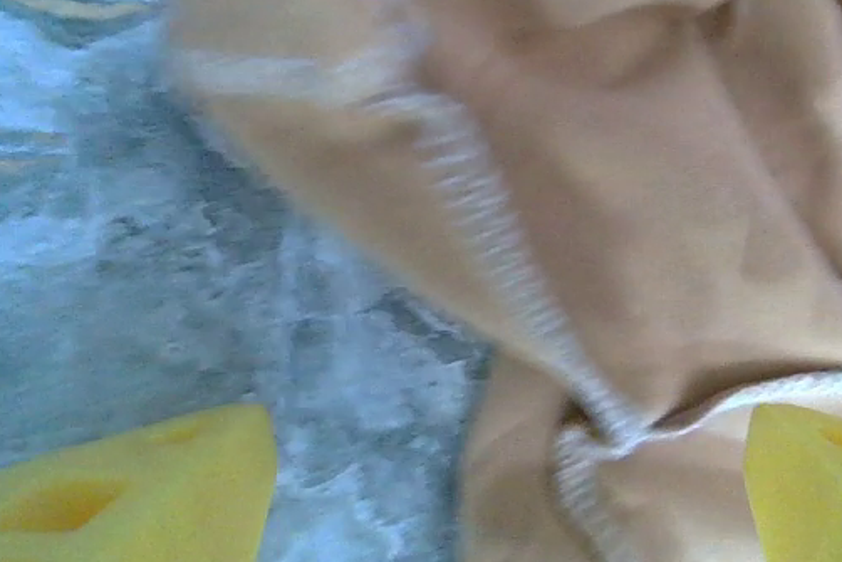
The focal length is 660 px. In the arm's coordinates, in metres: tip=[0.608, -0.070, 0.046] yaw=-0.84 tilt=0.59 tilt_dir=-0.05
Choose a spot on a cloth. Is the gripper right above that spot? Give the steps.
Cloth: at (653, 71)
Where the gripper would land: (459, 398)
Gap right in the picture ~ 0.035 m
Gap up in the picture ~ 0.056 m
Picture right, in the arm's axes = (cos(yaw), sin(yaw)) = (cos(-0.84), sin(-0.84)) = (0.667, -0.745)
Picture up, in the arm's axes = (-sin(yaw), cos(yaw)) = (0.745, 0.667)
Move = gap right * picture right + gap up * picture up = 0.035 * (0.667, -0.745) + 0.056 * (0.745, 0.667) = (0.065, 0.011) m
New position = tip + move = (0.608, -0.070) + (0.065, 0.011) = (0.673, -0.059) m
Length of the move = sqrt(0.065**2 + 0.011**2) = 0.066 m
Lined up (within 0.02 m)? 0.066 >= 0.02, so no
